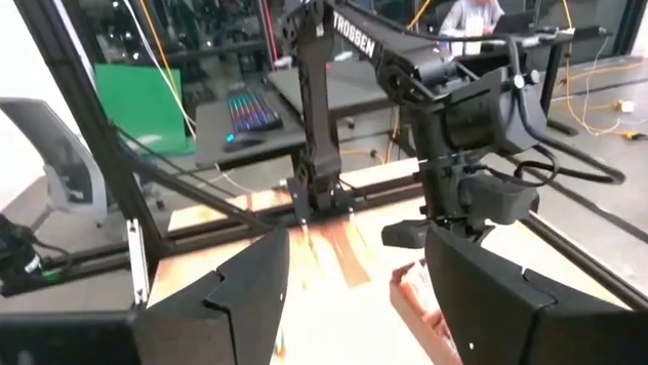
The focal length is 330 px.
Depth difference? the spot at pixel (107, 65) vs. the spot at pixel (76, 231). Give it in cm. Use a full sentence.
The difference in camera distance, the spot at pixel (107, 65) minus the spot at pixel (76, 231), is 74 centimetres.

Find the difference in distance from the camera, the spot at pixel (498, 100) versus the spot at pixel (272, 280). Give it in cm. Use a full sentence.
The depth of the spot at pixel (498, 100) exceeds that of the spot at pixel (272, 280) by 20 centimetres.

Guess how far the spot at pixel (416, 220) is from the lens. Give it in cm. Use a full sentence.
From the lens, the spot at pixel (416, 220) is about 34 centimetres away.

Given the spot at pixel (348, 144) and the spot at pixel (385, 52), return the one farther from the camera. Use a full sentence.
Between the spot at pixel (348, 144) and the spot at pixel (385, 52), the object deeper in the scene is the spot at pixel (348, 144).

